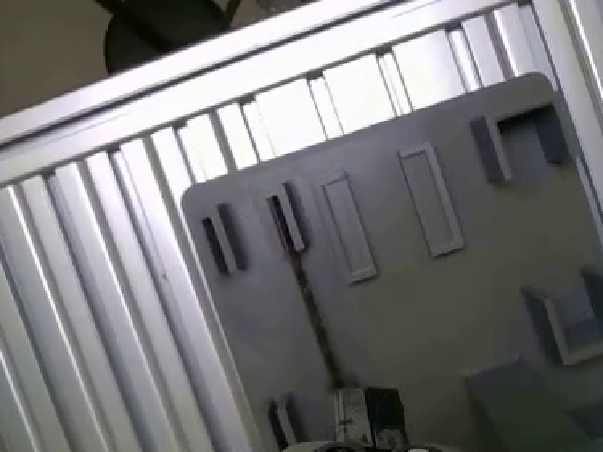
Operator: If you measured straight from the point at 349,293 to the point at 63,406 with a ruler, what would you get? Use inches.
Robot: 7.0 inches
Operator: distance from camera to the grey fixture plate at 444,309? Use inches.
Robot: 13.4 inches
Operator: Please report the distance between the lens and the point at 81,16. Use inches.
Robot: 44.5 inches
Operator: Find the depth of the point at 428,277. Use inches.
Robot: 13.3 inches
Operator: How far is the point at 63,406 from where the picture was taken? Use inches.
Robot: 14.5 inches
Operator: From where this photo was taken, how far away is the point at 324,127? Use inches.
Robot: 13.7 inches
